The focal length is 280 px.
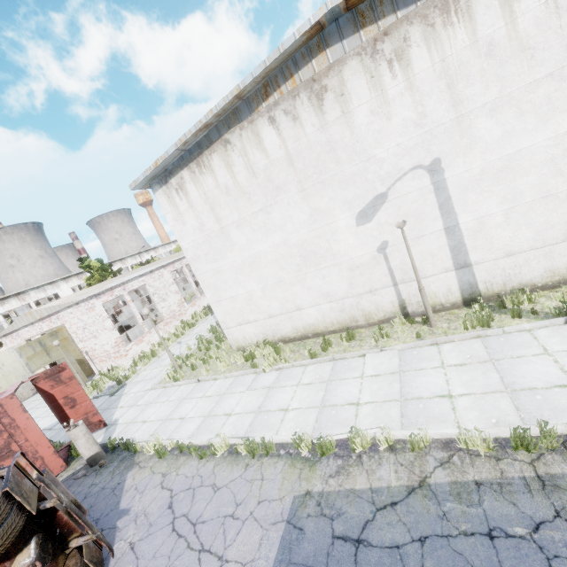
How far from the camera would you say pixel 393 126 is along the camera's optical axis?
7805 mm

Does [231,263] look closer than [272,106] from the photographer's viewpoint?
No

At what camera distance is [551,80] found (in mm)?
6480

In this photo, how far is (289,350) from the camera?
35.4 ft

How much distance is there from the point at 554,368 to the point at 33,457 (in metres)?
14.3

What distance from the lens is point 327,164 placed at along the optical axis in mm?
8727

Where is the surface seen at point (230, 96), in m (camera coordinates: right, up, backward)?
(-1.56, 5.55, -8.40)

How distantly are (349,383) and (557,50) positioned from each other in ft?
29.8

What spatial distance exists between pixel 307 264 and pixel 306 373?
3.71 meters

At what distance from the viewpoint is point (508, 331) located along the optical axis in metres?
7.01

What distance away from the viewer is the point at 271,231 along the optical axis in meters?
10.2

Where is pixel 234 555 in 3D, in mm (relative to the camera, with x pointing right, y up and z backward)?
(-825, -4568, -4754)

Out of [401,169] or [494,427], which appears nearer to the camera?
[494,427]

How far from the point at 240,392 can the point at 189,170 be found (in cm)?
813

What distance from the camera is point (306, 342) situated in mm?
11094

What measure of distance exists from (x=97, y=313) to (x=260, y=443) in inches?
617

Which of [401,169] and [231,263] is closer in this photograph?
[401,169]

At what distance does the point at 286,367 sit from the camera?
978cm

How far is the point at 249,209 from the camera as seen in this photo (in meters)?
10.1

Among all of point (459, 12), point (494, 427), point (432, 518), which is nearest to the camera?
point (432, 518)

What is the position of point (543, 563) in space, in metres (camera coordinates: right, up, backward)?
(3.01, -3.24, -3.29)

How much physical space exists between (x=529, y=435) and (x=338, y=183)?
7.33 m

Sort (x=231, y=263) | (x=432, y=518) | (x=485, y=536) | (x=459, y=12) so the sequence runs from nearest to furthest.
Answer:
(x=485, y=536) → (x=432, y=518) → (x=459, y=12) → (x=231, y=263)
